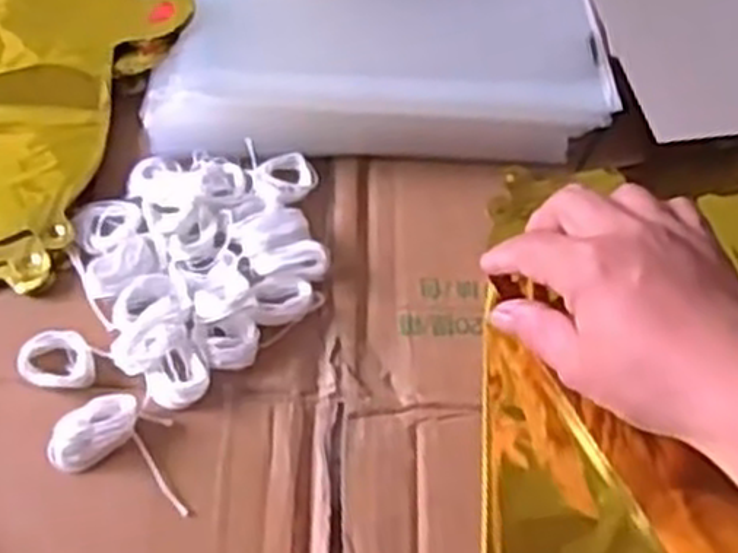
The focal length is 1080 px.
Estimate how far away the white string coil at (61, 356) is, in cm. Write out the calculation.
Edge pixels: (16, 360), (96, 360)
Actual size ≈ 3.3 cm
Size in the image = 96 - 16 = 80 px
Depth = focal length · actual size / size in the image = 1080 · 3.3 / 80 = 44.5 cm
